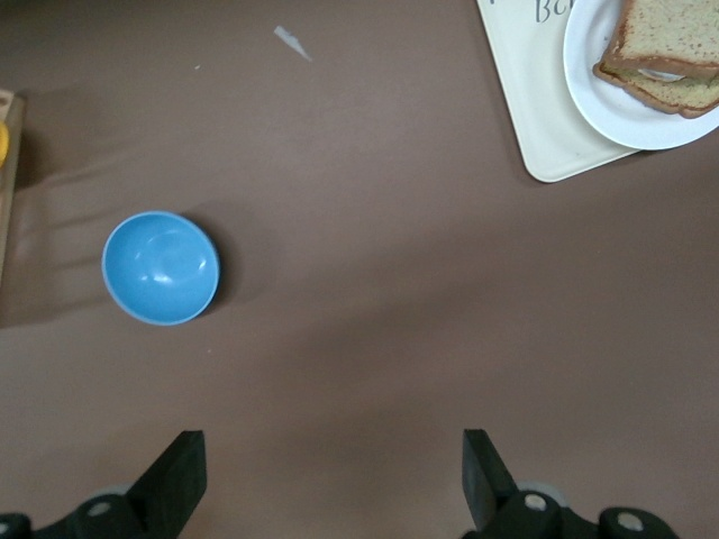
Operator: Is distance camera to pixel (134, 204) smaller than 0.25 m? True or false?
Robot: false
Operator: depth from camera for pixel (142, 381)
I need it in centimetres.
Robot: Maybe 58.6 cm.
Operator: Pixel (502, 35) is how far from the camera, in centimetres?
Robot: I'd estimate 50.0 cm.
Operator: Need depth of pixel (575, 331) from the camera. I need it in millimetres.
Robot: Pixel (575, 331) sits about 568 mm away.
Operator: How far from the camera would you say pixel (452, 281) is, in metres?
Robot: It's 0.557 m away.
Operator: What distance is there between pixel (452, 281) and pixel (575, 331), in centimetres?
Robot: About 17.9 cm apart.
